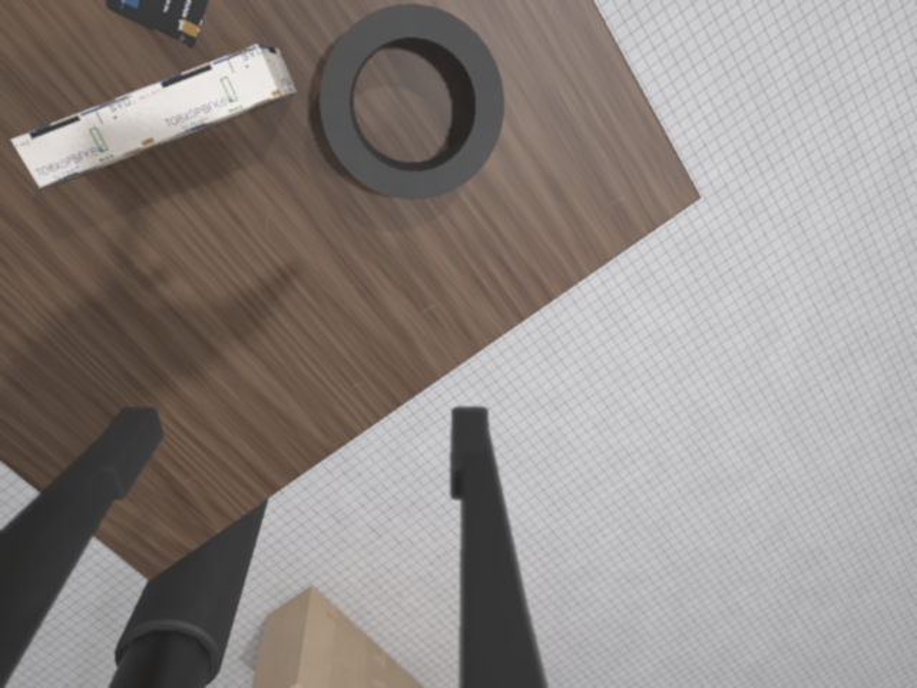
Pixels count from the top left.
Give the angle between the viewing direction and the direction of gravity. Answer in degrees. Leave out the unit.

23

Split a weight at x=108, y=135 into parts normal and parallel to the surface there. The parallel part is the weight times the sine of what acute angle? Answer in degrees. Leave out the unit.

0

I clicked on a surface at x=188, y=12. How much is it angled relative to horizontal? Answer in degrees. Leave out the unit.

0

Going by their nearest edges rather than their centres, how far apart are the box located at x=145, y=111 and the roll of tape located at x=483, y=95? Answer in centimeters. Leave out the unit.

1.9

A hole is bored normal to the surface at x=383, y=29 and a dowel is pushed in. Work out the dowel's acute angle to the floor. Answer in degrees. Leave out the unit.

90

